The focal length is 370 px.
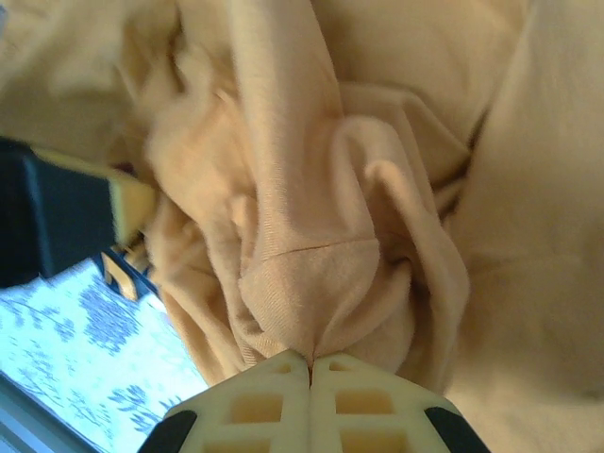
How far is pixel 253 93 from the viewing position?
0.133 meters

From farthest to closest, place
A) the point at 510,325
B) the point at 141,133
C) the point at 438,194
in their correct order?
the point at 141,133
the point at 438,194
the point at 510,325

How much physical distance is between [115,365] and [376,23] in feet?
0.912

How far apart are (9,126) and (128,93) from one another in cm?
12.6

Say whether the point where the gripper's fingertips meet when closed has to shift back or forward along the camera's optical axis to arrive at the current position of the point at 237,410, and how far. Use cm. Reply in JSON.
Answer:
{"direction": "back", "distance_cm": 2.4}

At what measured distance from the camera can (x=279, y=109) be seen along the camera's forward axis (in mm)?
130

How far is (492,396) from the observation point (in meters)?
0.174

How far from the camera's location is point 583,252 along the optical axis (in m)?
0.170

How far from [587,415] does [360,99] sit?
0.185 metres

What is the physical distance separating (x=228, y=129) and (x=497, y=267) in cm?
14.9

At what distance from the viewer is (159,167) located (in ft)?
0.660

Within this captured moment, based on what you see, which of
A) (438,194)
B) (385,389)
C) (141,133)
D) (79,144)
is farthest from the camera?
(79,144)

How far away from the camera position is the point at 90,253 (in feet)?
0.585

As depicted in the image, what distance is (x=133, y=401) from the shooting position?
0.244 meters

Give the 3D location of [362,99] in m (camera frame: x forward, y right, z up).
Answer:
(0.194, 0.031, 0.067)

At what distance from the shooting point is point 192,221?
0.662ft

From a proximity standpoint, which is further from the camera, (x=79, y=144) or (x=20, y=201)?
(x=79, y=144)

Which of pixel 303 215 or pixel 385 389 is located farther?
pixel 303 215

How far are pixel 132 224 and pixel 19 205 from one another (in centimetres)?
4.8

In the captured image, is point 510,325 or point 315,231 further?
point 510,325

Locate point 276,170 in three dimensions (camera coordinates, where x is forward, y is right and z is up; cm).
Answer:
(11.8, -0.9, 1.8)

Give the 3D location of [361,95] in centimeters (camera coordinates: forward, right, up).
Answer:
(19.4, 3.0, 6.9)

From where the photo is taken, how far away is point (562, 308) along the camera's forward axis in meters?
0.167

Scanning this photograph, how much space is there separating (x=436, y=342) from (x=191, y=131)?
0.155 meters

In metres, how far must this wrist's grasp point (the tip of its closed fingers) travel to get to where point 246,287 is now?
0.028

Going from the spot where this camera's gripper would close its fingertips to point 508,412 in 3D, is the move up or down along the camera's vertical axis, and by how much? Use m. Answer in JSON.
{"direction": "down", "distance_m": 0.054}

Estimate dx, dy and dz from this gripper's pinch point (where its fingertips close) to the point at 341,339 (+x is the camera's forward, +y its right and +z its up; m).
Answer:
(0.000, 0.008, 0.007)
